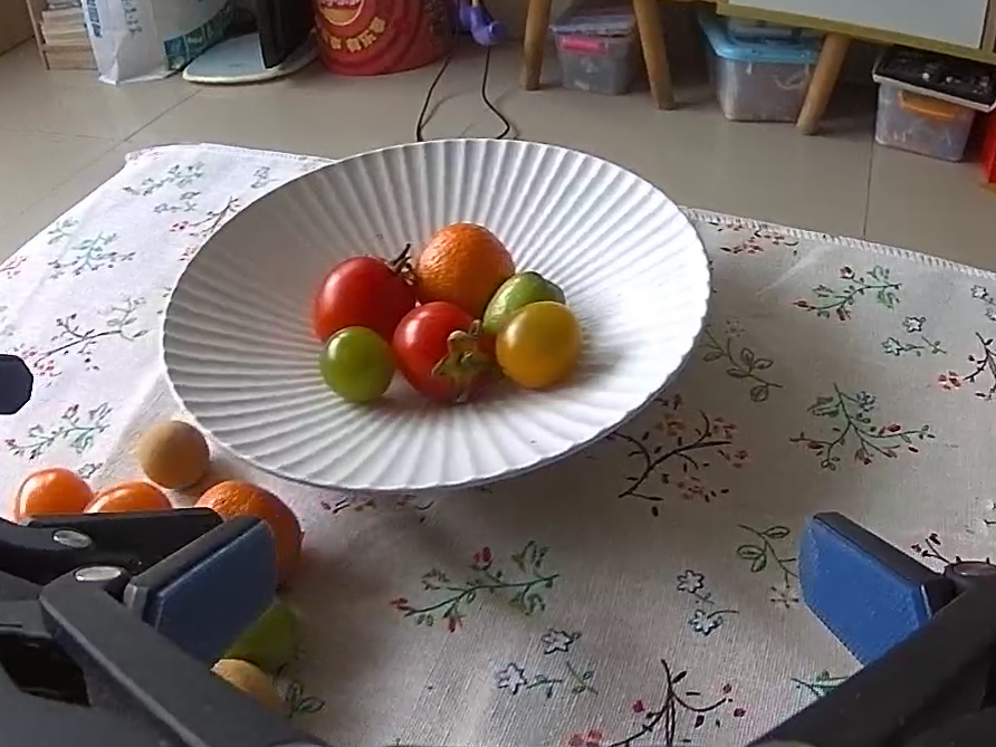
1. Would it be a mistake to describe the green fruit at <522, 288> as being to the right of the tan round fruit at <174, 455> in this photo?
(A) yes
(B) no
(B) no
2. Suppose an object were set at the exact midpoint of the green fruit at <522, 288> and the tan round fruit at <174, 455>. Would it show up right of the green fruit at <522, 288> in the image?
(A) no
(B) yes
(A) no
